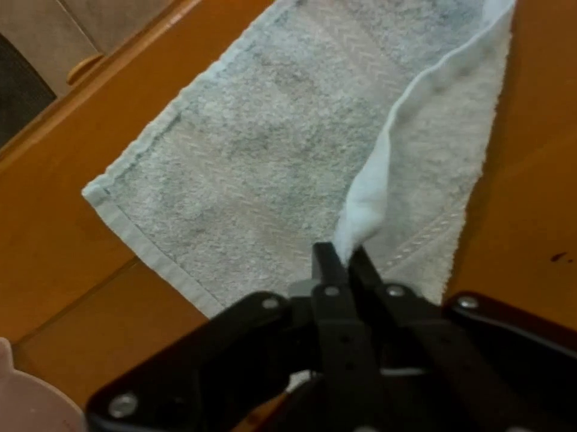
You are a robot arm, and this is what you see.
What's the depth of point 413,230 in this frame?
The distance from the camera to point 413,230 is 21.9 centimetres.

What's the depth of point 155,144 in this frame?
The distance from the camera to point 155,144 is 22.5 centimetres.

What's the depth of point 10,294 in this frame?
The distance from the camera to point 10,294 is 25.3 centimetres.

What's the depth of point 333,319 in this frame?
The distance from the camera to point 333,319 is 10.9 centimetres.

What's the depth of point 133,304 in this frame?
The distance from the camera to point 133,304 is 25.4 centimetres.

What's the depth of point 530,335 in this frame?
The distance from the camera to point 530,335 is 10.9 centimetres.

